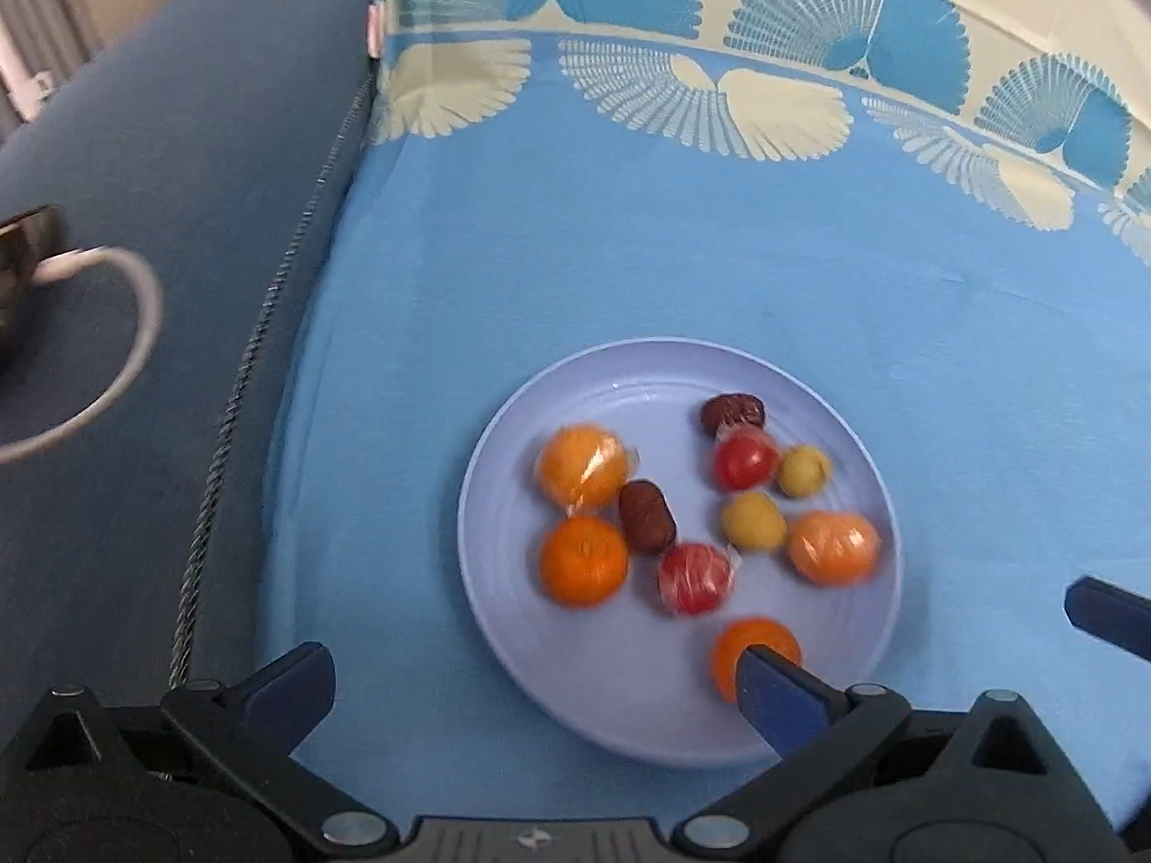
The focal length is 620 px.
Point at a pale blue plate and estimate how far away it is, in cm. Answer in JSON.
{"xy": [623, 673], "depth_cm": 24.1}
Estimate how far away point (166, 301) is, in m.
0.201
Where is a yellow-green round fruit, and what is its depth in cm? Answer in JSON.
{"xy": [752, 520], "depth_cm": 25.5}
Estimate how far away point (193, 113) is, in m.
0.224
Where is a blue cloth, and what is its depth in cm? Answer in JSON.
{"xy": [1028, 386], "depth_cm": 31.7}
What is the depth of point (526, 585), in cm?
25.3
